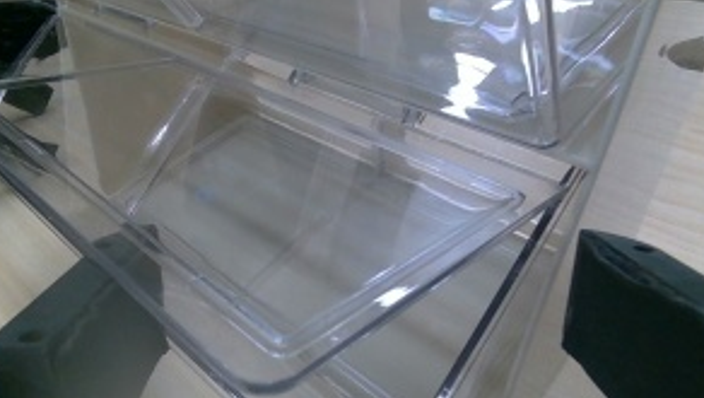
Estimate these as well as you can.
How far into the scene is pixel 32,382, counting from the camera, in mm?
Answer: 60 millimetres or so.
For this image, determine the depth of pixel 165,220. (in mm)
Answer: The camera is 306 millimetres from pixel 165,220.
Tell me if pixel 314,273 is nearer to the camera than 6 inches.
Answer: No
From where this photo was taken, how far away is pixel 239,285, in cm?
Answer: Close to 26.3 centimetres.
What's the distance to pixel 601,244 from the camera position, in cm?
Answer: Somewhere near 9.1 centimetres.
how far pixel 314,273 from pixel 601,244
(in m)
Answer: 0.188 metres
